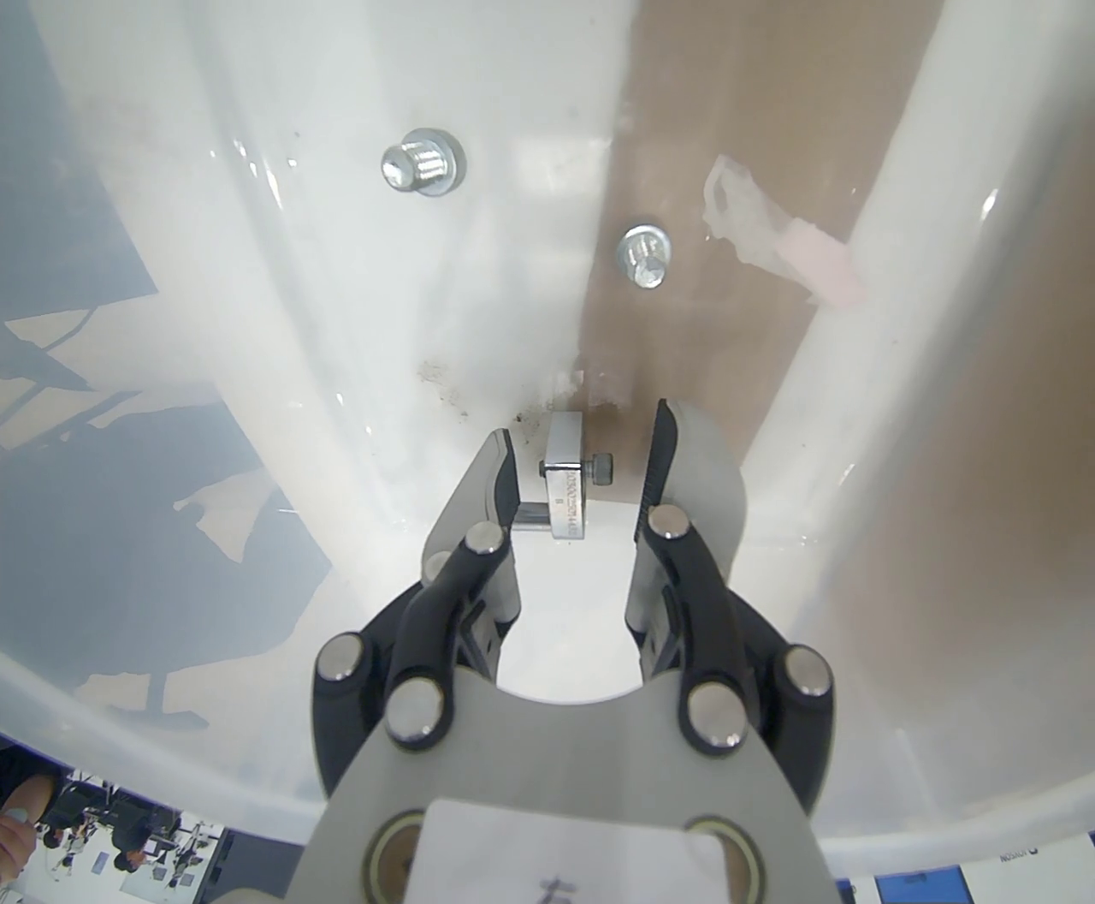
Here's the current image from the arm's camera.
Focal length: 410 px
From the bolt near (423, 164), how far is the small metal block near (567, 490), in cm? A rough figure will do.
9
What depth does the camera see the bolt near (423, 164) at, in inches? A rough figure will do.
3
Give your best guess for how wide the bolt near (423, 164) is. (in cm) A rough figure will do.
2
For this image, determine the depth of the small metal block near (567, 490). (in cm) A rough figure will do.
12
